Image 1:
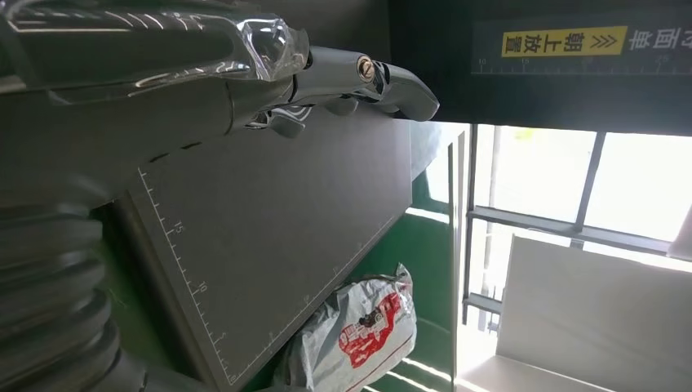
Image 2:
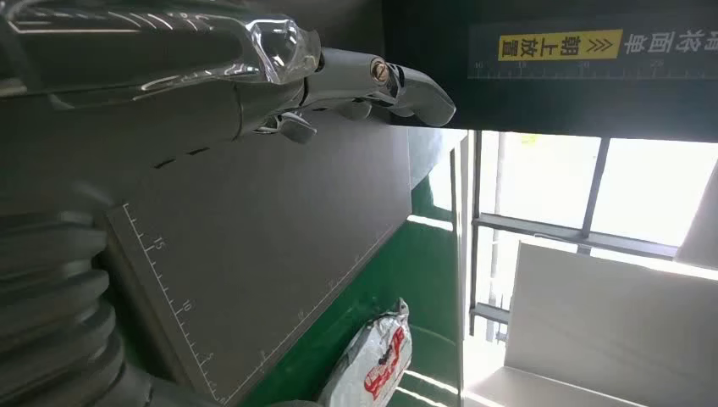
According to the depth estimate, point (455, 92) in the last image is 40.5 centimetres from the camera.
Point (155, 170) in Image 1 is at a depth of 21.4 centimetres.
